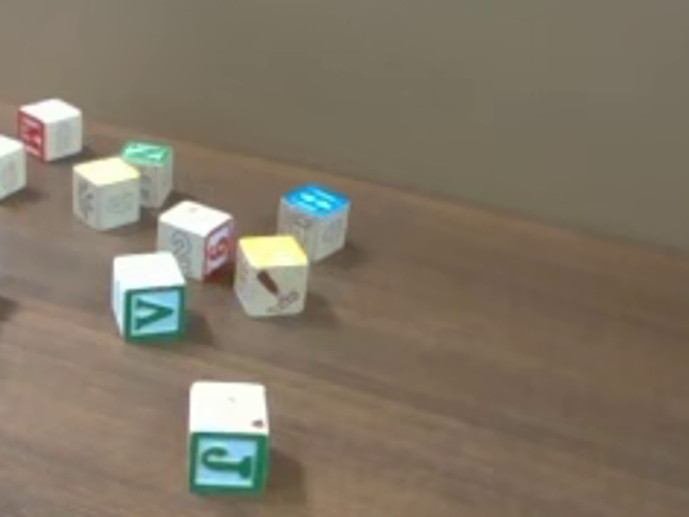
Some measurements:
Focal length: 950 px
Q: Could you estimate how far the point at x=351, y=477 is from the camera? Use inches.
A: Approximately 15.3 in.
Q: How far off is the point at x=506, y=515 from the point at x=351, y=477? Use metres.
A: 0.062 m or so.
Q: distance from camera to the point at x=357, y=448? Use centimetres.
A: The point at x=357, y=448 sits about 40.2 cm away.
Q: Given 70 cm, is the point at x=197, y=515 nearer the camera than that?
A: yep
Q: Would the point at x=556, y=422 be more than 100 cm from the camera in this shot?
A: nope
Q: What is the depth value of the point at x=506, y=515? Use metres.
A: It's 0.379 m away.
